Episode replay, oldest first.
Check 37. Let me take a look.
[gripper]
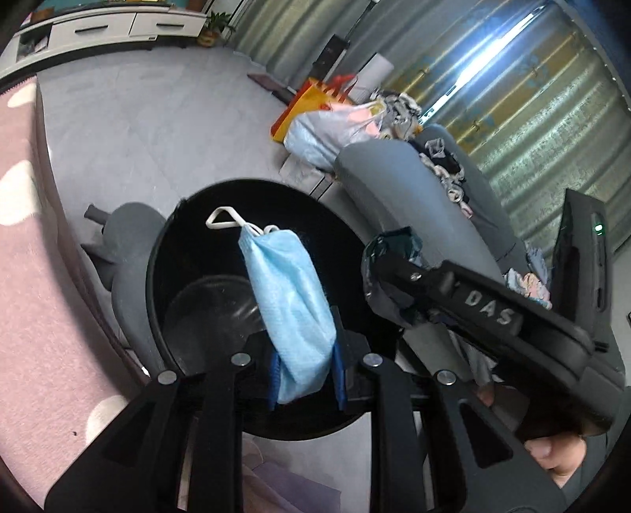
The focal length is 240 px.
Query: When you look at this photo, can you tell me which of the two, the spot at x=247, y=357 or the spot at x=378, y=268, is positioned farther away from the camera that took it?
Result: The spot at x=378, y=268
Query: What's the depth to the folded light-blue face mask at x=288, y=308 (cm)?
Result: About 9.4 cm
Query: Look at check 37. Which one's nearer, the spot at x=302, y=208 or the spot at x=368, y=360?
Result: The spot at x=368, y=360
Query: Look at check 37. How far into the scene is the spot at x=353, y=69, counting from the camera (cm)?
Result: About 135.5 cm
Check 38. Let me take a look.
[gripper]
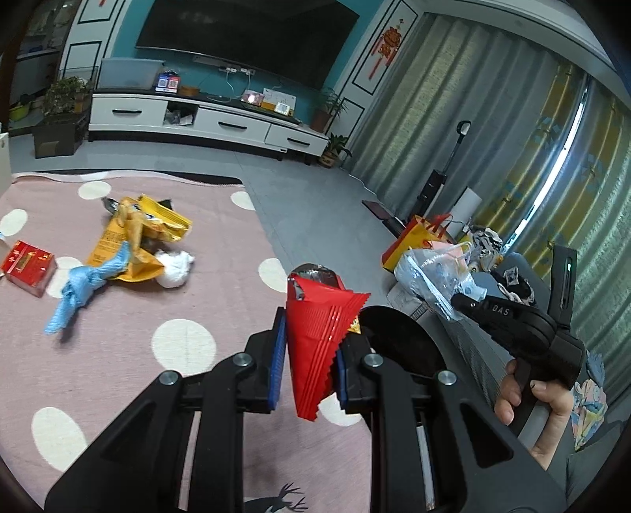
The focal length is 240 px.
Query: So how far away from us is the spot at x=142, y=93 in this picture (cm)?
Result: About 108.0 cm
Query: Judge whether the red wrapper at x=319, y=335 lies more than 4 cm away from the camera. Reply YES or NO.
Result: YES
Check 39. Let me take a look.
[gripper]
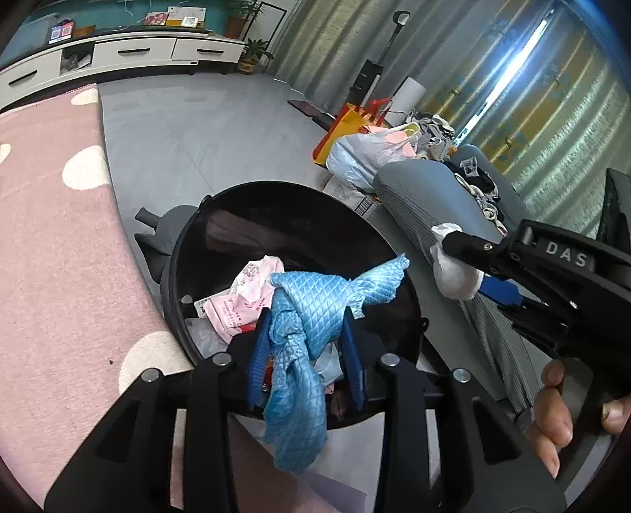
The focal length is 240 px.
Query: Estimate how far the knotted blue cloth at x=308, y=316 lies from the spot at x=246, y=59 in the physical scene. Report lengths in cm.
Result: About 241.0 cm
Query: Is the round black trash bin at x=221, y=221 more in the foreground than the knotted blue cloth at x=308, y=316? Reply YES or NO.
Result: NO
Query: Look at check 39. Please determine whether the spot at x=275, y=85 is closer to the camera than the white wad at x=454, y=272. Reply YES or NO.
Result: NO
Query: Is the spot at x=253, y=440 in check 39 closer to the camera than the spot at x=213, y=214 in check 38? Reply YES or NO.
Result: YES
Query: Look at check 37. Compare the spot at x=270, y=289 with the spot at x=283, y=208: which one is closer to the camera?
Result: The spot at x=270, y=289
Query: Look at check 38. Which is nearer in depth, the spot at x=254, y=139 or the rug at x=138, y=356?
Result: The rug at x=138, y=356
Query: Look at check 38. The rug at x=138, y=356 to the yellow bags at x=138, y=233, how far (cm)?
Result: About 12.9 cm
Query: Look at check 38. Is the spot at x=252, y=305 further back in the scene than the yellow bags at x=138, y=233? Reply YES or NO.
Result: YES
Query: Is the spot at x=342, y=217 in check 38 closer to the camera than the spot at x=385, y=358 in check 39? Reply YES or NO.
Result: NO
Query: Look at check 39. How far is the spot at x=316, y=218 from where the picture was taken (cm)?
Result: About 27.3 cm
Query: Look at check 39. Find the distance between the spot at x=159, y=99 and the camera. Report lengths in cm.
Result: About 97.6 cm
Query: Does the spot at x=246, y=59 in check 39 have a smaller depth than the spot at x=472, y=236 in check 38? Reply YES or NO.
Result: NO
